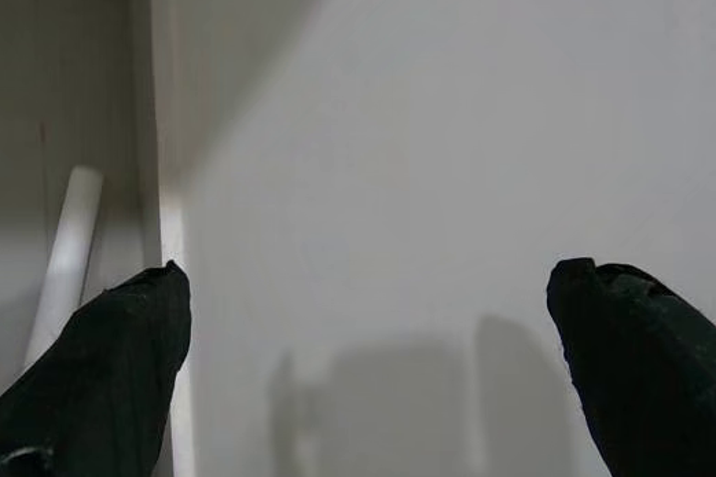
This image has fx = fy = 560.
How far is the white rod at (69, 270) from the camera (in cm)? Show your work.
True size ≈ 3.4 cm
Endpoints: (47, 265), (85, 275)
Apparent size = √((85 - 47)² + (275 - 265)²) = 39 px
Depth = focal length × true size / apparent size = 560 × 3.4 / 39 = 48.8 cm
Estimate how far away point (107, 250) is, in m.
0.54
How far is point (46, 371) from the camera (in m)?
0.07
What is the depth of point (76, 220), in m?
0.52
